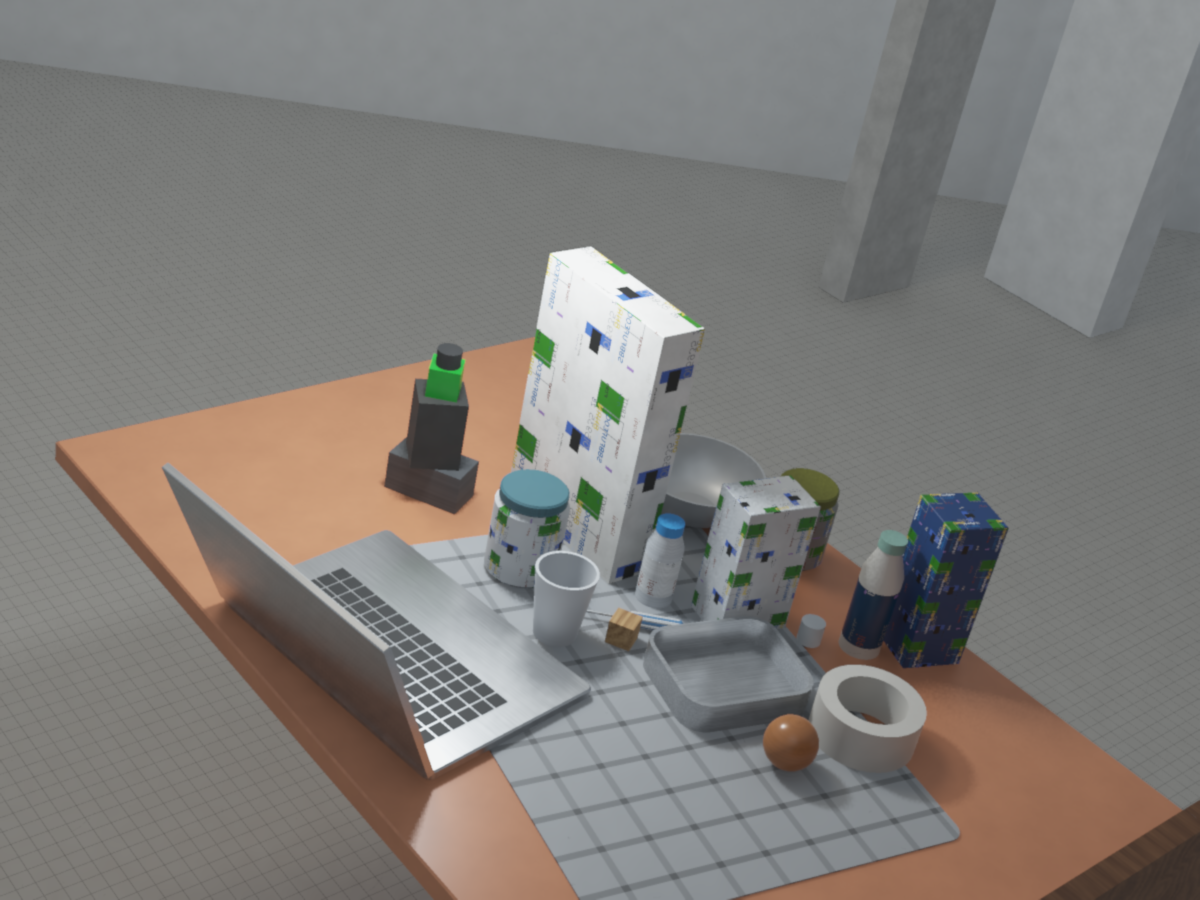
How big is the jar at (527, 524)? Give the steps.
True span ≈ 13.1 cm
Edge pixels: (515, 586), (539, 470)
Apparent span = √((539 - 515)² + (586 - 470)²) = 118 px
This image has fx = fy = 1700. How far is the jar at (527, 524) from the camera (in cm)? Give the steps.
Distance = focal length × true span / apparent span = 1700 × 13.1 / 118 = 188.7 cm
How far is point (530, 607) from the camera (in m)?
1.859
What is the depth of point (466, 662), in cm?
174.1
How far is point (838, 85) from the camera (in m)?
4.914
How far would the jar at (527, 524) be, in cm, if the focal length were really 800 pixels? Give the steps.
Distance = focal length × true span / apparent span = 800 × 13.1 / 118 = 88.8 cm
